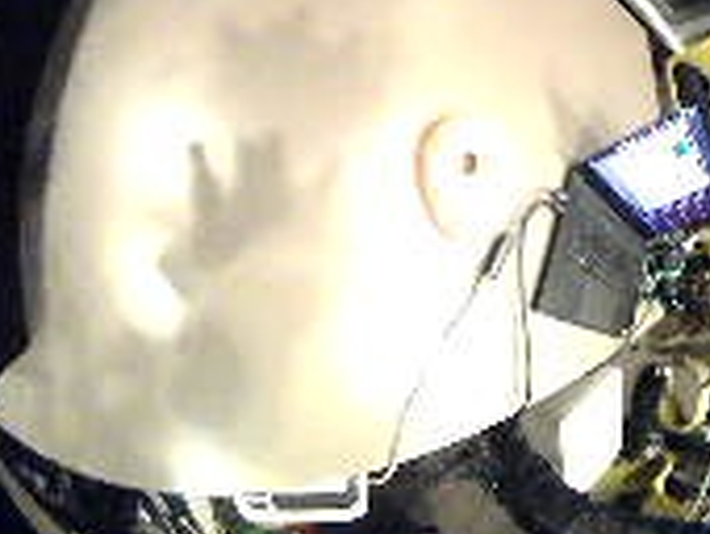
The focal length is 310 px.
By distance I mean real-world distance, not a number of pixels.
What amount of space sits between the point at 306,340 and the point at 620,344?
644 millimetres

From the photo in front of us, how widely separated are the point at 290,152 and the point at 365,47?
14.5 centimetres

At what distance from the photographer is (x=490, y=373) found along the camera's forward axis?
0.410 m

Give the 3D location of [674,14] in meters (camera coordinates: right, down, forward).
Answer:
(2.807, -2.227, 1.165)

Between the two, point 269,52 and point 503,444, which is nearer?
point 269,52

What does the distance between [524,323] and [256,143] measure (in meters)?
0.399

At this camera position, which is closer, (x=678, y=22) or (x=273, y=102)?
(x=273, y=102)

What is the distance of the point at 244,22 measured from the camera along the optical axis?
259 millimetres

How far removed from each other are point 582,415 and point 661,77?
3.126 meters

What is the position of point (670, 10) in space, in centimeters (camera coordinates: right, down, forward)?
(269.2, -221.2, 113.9)

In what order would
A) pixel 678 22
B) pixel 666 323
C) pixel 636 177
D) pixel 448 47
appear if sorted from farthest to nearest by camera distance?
pixel 678 22, pixel 666 323, pixel 636 177, pixel 448 47

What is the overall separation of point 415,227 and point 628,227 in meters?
0.496

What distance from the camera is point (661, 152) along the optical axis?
0.302 metres

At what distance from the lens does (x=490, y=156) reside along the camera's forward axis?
0.328m

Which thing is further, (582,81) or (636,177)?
(582,81)

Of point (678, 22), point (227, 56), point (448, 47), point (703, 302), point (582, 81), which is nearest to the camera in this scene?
point (227, 56)

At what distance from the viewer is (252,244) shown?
0.302 meters

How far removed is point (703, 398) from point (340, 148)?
3.210m

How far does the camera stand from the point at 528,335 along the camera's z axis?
40.5cm

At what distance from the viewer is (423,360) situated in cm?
37.5

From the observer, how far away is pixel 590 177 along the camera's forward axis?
0.409m

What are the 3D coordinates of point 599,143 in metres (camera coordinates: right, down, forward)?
(0.459, -0.219, 0.441)

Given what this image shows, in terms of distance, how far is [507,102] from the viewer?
0.364m
